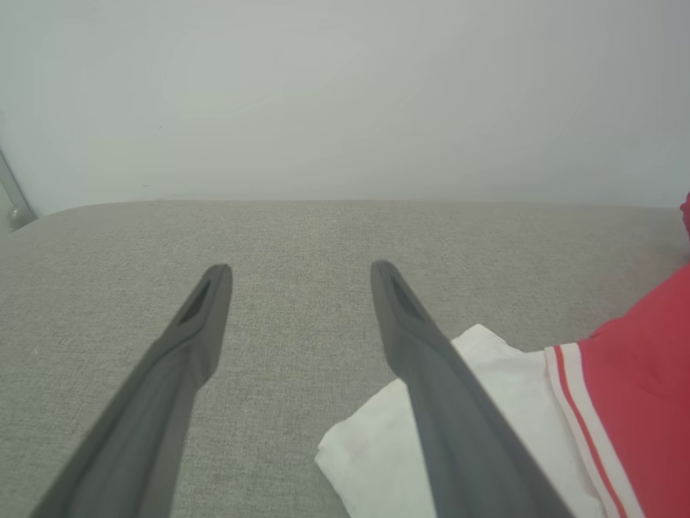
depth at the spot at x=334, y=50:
20.3in
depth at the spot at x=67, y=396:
7.8in
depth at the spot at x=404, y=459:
7.1in
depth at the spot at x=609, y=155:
23.5in
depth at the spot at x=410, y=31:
19.7in
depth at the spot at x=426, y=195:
25.2in
